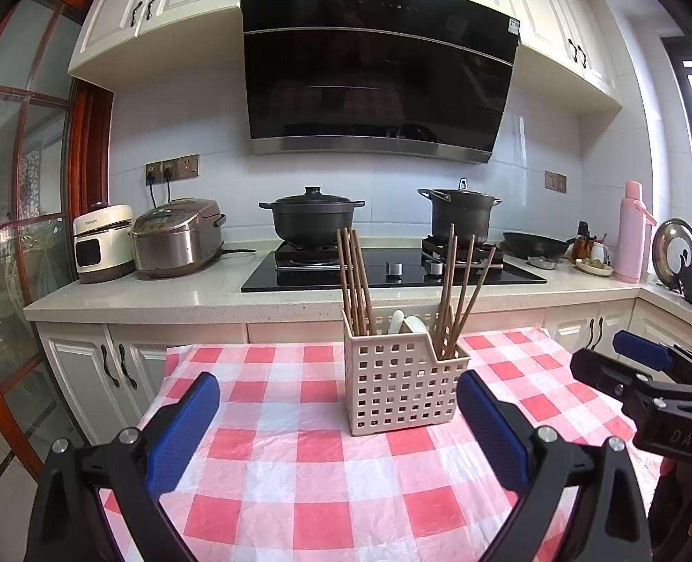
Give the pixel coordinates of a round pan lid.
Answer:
[673, 245]

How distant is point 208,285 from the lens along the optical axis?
64.4 cm

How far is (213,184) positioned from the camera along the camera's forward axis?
3.276 ft

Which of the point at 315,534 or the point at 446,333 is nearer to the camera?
the point at 315,534

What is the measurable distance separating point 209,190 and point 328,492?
108.3 cm

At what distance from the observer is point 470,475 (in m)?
0.251

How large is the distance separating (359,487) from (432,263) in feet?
1.720

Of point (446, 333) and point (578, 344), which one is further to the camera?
point (578, 344)

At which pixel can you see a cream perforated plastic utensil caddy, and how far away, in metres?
[404, 388], 0.314 metres

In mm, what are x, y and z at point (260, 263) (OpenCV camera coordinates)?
(-261, -54, 859)

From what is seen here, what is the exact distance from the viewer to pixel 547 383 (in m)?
0.398

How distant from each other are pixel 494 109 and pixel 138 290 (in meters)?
1.283

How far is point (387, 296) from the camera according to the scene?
1.875ft

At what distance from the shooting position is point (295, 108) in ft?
2.665

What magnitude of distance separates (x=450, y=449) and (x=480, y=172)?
1.142 meters

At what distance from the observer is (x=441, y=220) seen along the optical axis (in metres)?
0.824

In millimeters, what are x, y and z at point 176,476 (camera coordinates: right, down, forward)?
(-49, 56, 58)

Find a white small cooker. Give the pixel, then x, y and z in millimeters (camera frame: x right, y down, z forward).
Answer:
(103, 243), at (-752, -130, 662)

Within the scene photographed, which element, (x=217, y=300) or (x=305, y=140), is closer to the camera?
(x=217, y=300)

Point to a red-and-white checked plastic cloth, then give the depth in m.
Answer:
(320,496), 0.239 m

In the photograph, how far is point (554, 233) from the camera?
1.206 meters
